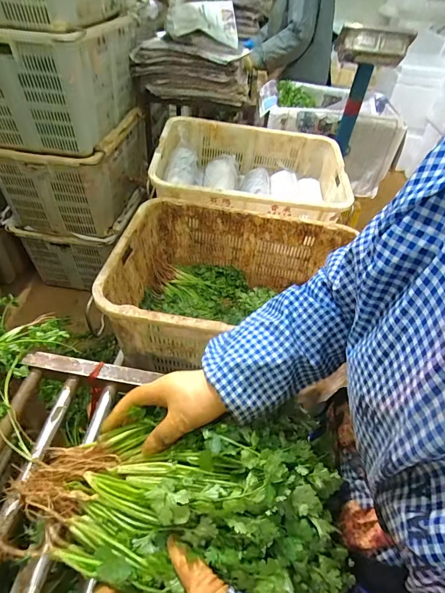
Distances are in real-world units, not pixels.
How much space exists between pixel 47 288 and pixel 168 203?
0.924 m

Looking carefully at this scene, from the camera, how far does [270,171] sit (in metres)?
1.482

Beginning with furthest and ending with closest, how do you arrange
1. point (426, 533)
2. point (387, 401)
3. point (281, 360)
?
point (281, 360)
point (387, 401)
point (426, 533)

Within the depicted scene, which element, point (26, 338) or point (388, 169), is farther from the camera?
point (388, 169)

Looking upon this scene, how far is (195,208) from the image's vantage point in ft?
3.452

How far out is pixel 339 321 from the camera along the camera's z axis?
0.393 metres

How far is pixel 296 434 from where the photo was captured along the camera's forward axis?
430 mm

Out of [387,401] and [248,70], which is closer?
[387,401]

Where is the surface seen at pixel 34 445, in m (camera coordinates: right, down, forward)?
(-0.246, 0.194, 0.443)

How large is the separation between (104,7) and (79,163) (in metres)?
0.553

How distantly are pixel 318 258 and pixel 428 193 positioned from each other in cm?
89.3

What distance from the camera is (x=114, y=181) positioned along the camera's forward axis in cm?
147.7

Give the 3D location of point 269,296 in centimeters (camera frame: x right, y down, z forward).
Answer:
(15.7, 0.1, 113.0)

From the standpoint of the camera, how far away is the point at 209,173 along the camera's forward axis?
1.360 metres

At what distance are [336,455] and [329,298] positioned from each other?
197 mm

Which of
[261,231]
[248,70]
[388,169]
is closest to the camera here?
[261,231]

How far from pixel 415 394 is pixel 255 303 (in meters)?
0.836

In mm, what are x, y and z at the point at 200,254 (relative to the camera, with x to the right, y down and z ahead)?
(-77, -148, 1192)

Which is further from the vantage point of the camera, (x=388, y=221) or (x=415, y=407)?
(x=388, y=221)

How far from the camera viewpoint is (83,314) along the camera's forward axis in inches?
63.09

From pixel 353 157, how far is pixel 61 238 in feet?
4.464

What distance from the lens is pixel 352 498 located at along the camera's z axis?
0.398 meters

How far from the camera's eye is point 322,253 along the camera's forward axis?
108.4 cm
